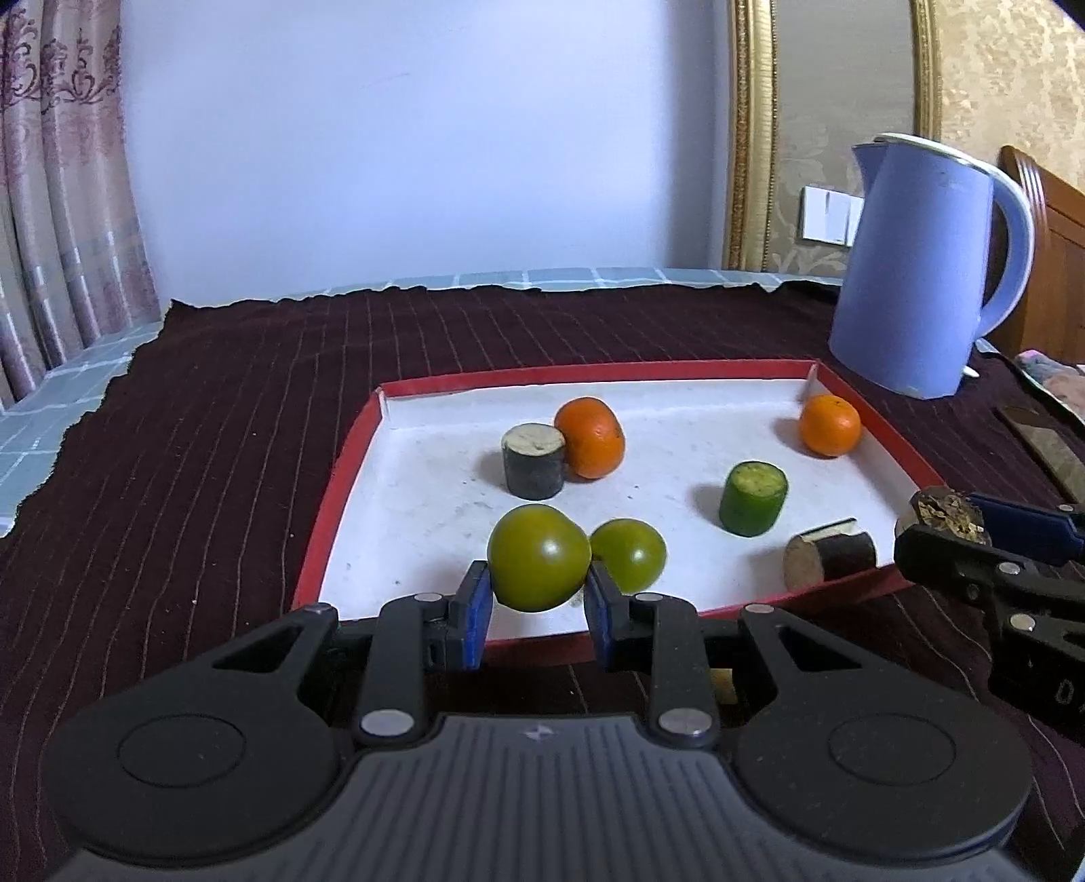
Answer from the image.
> Horizontally in the photo, is the path from the red-rimmed white tray at column 416, row 494 to the green cut cylinder to the right or to the left?
right
> Toward which side of the frame must the green cut cylinder be moved to get to the dark striped cloth at column 163, row 537? Say left or right.
left
> The green tomato at column 536, row 552 is fixed. To meet it, should the red-rimmed white tray at column 416, row 494 go farther from the camera or closer to the camera? Reply with one of those two words.
closer
